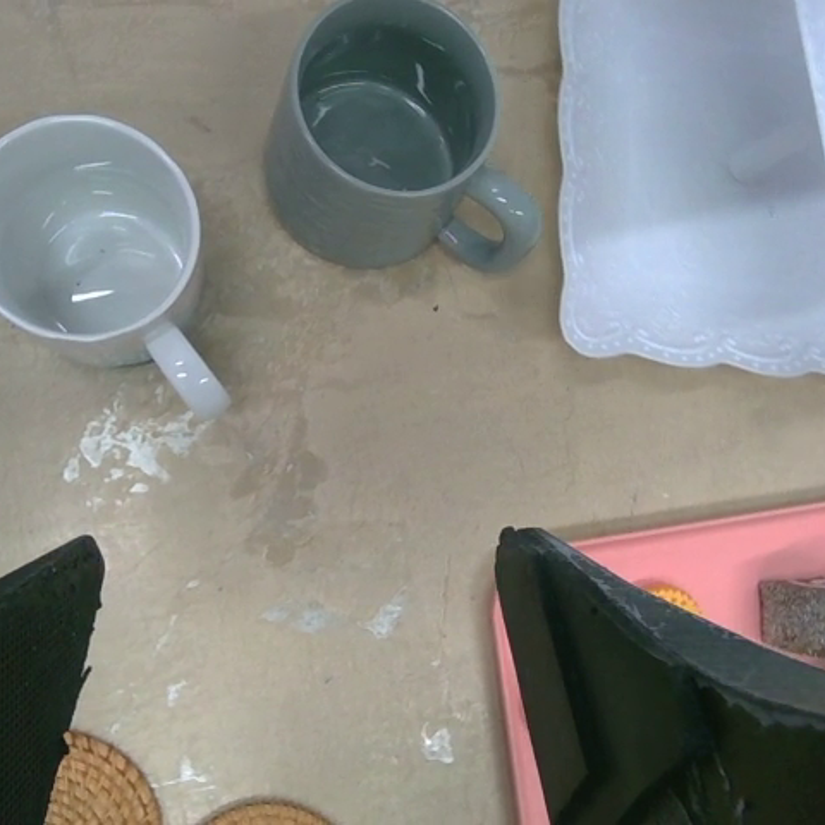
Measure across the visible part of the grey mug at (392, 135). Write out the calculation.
Physical size ~ 9.7 cm
Edge pixels: (268, 135), (494, 135)
Size in pixels = 494 - 268 = 226 px
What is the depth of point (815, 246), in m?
0.420
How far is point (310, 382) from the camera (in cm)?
37.3
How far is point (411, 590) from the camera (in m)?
0.373
